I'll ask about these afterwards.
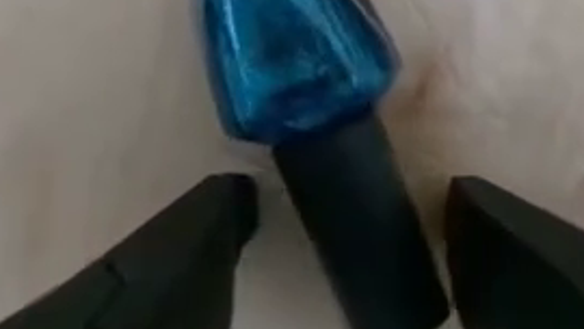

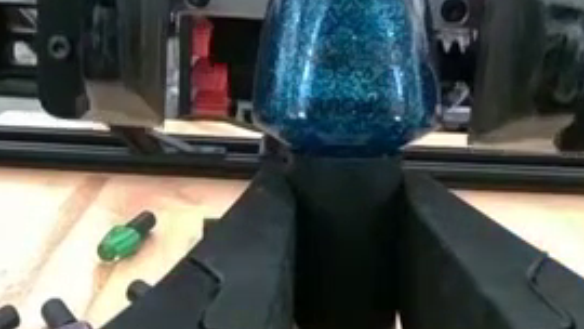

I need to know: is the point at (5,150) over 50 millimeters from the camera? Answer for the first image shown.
yep
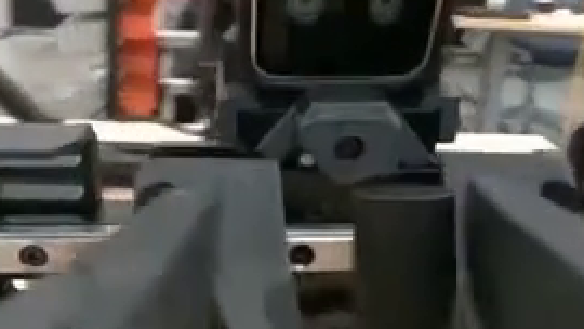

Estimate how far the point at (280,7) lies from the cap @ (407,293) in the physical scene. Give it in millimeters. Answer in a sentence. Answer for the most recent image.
The Euclidean distance from the cap @ (407,293) to the point at (280,7) measures 82 millimeters.
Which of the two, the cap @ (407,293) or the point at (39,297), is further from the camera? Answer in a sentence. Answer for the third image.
Comparing the point at (39,297) and the cap @ (407,293), the more distant object is the cap @ (407,293).
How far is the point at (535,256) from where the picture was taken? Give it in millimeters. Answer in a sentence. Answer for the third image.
The distance between the lens and the point at (535,256) is 83 millimeters.
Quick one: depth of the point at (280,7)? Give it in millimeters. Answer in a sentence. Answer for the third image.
The camera sees the point at (280,7) at a depth of 161 millimeters.
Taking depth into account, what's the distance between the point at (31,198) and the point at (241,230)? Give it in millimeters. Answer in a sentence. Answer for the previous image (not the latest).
The 3D distance between the point at (31,198) and the point at (241,230) comes to 572 millimeters.
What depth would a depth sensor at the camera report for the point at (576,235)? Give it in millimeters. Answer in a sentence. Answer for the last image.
The image puts the point at (576,235) at a depth of 83 millimeters.
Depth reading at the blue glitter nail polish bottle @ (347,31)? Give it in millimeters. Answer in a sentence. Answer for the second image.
The z-distance from the camera to the blue glitter nail polish bottle @ (347,31) is 88 millimeters.
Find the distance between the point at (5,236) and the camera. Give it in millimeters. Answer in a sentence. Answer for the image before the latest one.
From the lens, the point at (5,236) is about 539 millimeters away.
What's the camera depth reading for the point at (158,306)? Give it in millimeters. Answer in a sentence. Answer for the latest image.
Relative to the camera, the point at (158,306) sits at a depth of 72 millimeters.
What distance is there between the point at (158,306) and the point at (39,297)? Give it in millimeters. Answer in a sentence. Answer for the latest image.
The straight-line distance between the point at (158,306) and the point at (39,297) is 12 millimeters.
